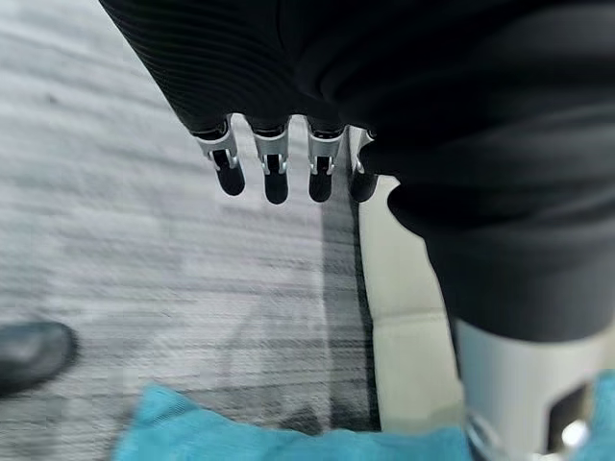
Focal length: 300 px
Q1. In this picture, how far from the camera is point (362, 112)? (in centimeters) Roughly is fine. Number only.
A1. 6

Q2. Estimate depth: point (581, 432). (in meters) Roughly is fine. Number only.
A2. 0.06

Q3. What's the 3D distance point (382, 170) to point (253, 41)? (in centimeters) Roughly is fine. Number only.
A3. 4

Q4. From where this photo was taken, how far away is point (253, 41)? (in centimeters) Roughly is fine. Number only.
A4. 7

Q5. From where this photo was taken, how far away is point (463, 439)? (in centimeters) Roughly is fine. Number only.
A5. 25

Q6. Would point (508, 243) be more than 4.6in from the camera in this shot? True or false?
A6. false

